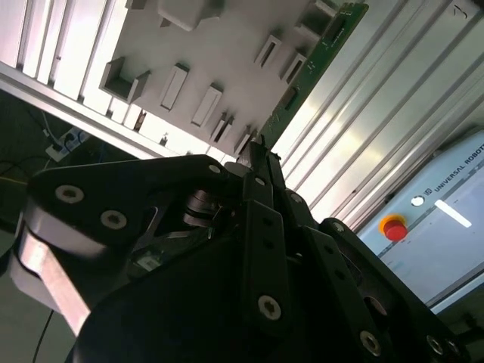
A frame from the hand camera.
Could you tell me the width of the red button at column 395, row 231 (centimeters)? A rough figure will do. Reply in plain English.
Measured across, the red button at column 395, row 231 comes to 3 centimeters.
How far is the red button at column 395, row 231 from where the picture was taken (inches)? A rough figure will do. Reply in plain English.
The red button at column 395, row 231 sits 16 inches from the camera.
